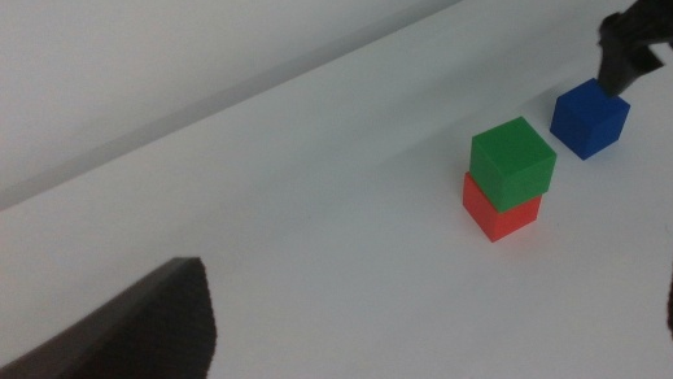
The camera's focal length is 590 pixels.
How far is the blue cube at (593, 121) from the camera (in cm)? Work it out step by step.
Physical size: about 6.9 cm
Opposite edges: (563, 95), (615, 140)
Size in the image = sqrt((615 - 563)^2 + (140 - 95)^2) = 69 px
Distance from the camera = focal length * physical size / size in the image = 590 * 6.9 / 69 = 59.0 cm
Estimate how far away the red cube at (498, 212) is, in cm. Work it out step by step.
Physical size: about 6.1 cm
Opposite edges: (463, 201), (529, 222)
Size in the image = sqrt((529 - 463)^2 + (222 - 201)^2) = 69 px
Distance from the camera = focal length * physical size / size in the image = 590 * 6.1 / 69 = 52.2 cm
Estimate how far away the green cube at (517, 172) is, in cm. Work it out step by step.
Physical size: about 6.7 cm
Opposite edges: (495, 127), (530, 199)
Size in the image = sqrt((530 - 495)^2 + (199 - 127)^2) = 80 px
Distance from the camera = focal length * physical size / size in the image = 590 * 6.7 / 80 = 49.4 cm
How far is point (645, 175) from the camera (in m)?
0.562
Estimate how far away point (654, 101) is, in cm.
62.3
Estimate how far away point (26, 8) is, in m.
0.523
